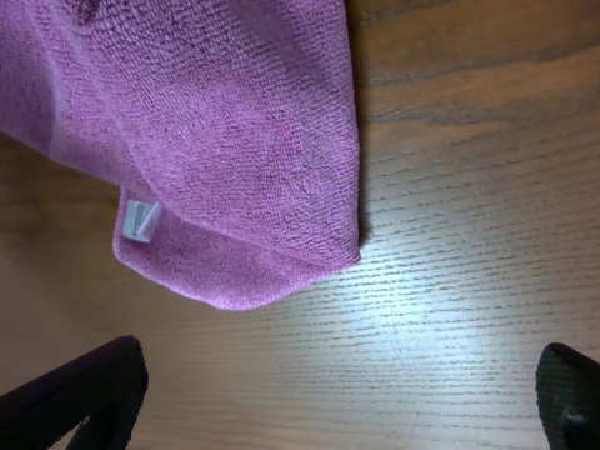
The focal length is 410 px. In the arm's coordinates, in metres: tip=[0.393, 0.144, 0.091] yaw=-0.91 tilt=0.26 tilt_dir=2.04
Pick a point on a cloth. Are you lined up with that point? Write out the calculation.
Cloth: pixel (181, 95)
Where the gripper would land: (394, 219)
Offset right in the image ~ -0.077 m
Offset up in the image ~ 0.055 m
Image right, in the arm's axes = (cos(yaw), sin(yaw)) = (cos(-0.91), sin(-0.91)) = (0.614, -0.790)
Image up, in the arm's axes = (-sin(yaw), cos(yaw)) = (0.790, 0.614)
Move = offset right * image right + offset up * image up = -0.077 * (0.614, -0.790) + 0.055 * (0.790, 0.614) = (-0.004, 0.095) m
New position = tip + move = (0.393, 0.144) + (-0.004, 0.095) = (0.389, 0.239) m
Distance to move = sqrt((-0.004)**2 + 0.095**2) = 0.095 m
Lined up (within 0.02 m)? 0.095 >= 0.02, so no
